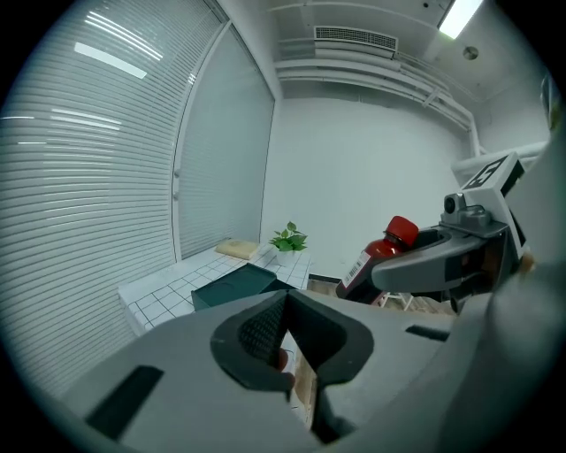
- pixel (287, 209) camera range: 64.5 in.
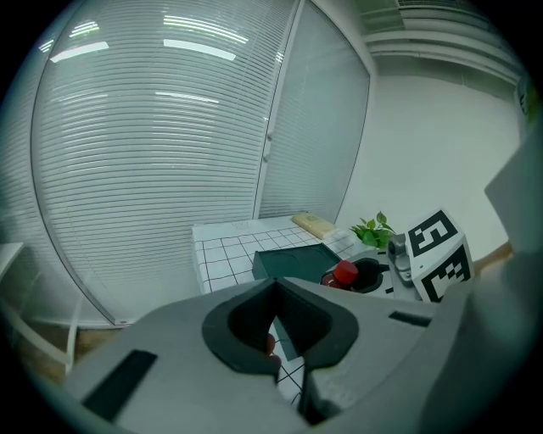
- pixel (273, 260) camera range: 12.7 in.
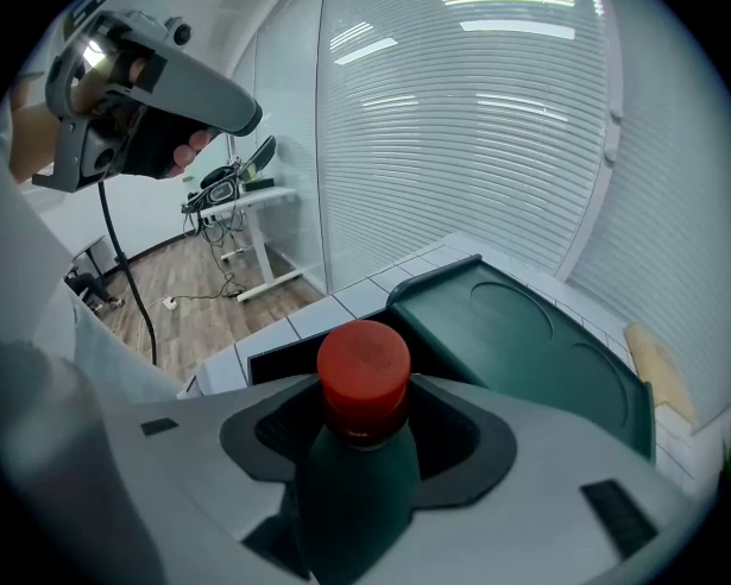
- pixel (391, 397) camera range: 3.1 in.
